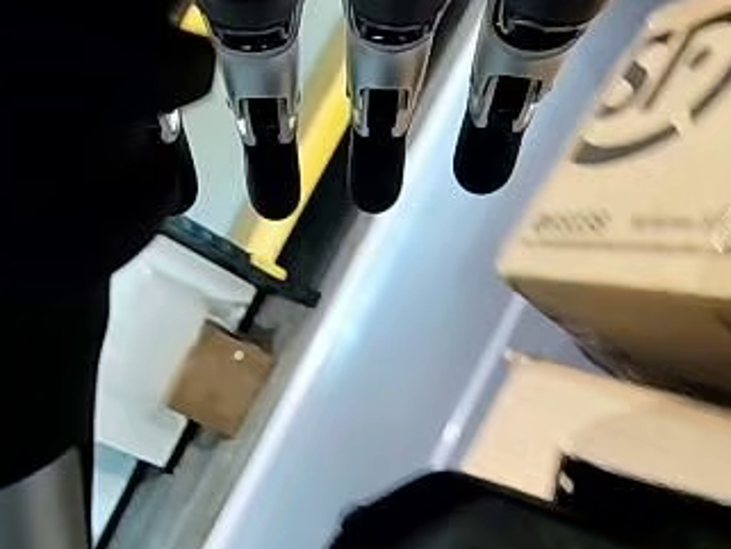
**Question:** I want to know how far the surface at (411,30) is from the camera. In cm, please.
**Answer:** 12.7

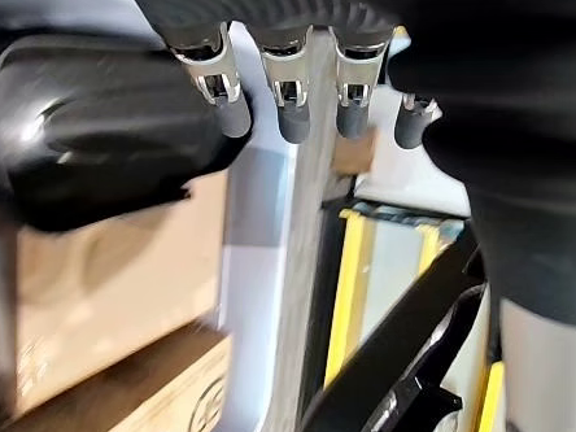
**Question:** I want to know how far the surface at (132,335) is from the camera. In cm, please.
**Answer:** 46.7

